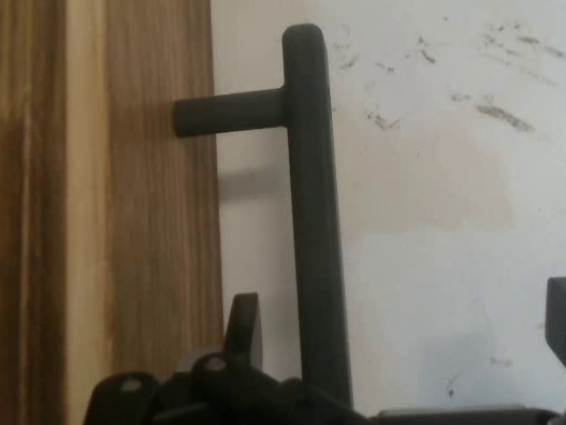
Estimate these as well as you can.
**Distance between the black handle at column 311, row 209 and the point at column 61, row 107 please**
Around 0.089 meters.

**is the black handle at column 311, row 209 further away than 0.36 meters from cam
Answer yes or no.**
no

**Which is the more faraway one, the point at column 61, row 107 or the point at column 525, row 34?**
I'd go with the point at column 525, row 34.

